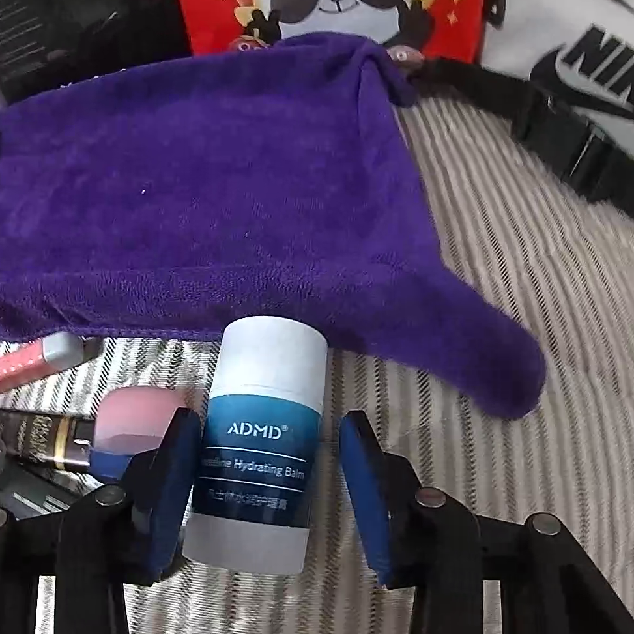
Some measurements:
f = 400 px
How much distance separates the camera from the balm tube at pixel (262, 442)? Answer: That's 10.4 centimetres.
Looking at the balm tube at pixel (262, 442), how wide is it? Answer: 3.3 centimetres or so.
